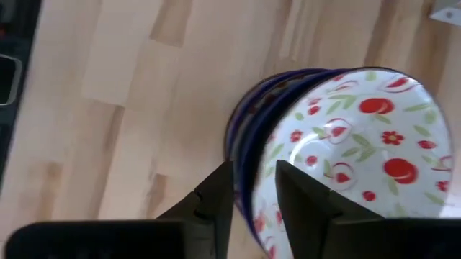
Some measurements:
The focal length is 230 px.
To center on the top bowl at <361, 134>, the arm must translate right.
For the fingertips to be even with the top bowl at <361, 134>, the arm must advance 0.054 m.
